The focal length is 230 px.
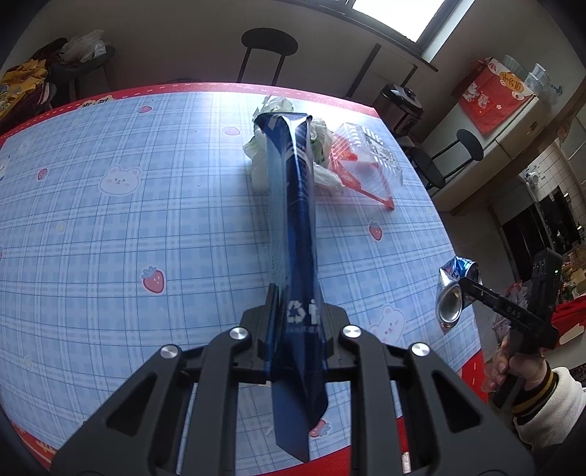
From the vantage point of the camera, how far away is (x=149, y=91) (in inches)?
12.66

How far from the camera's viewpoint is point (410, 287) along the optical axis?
296 mm

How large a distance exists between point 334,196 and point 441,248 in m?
0.239

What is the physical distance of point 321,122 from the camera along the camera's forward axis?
25.8 cm

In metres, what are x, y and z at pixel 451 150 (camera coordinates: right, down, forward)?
(1.178, -0.630, 1.291)

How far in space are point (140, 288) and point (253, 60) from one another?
3.916 ft

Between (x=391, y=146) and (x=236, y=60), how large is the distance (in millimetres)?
936

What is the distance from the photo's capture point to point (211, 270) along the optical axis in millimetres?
224

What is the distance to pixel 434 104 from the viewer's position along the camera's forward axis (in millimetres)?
1316

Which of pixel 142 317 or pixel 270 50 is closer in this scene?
pixel 142 317

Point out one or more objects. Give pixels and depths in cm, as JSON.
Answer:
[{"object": "flattened blue box", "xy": [293, 220], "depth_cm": 8.6}, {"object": "table", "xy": [110, 238], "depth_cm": 19.6}]

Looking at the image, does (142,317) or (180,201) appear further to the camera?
(180,201)

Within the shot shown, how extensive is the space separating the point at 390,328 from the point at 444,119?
1791mm

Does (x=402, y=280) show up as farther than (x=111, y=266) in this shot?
Yes

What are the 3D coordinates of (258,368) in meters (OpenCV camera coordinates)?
(-0.012, 0.044, 0.065)

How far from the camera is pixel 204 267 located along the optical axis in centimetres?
22.3

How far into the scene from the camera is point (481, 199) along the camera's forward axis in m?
1.577

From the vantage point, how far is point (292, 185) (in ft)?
0.302
